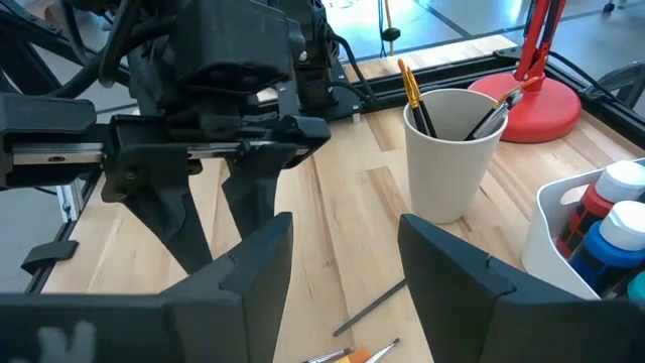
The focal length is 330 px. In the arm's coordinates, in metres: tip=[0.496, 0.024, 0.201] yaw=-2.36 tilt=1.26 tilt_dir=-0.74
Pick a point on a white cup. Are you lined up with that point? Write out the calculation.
White cup: pixel (450, 151)
Going straight down, the gripper lands: below the picture
Error right in the picture ≈ 0.087 m
Error up in the picture ≈ 0.152 m
Picture right, in the arm's axes = (cos(yaw), sin(yaw)) = (cos(-2.36), sin(-2.36)) = (-0.710, -0.704)
Picture up, in the arm's axes = (-sin(yaw), cos(yaw)) = (0.704, -0.710)
Move = error right × picture right + error up × picture up = 0.087 × (-0.710, -0.704) + 0.152 × (0.704, -0.710) = (0.045, -0.169) m
Goal = tip + move = (0.496, 0.024) + (0.045, -0.169) = (0.541, -0.145) m
Length of the move = √(0.045² + (-0.169)²) = 0.175 m
Lined up (within 0.02 m)? 0.175 ≥ 0.02, so no
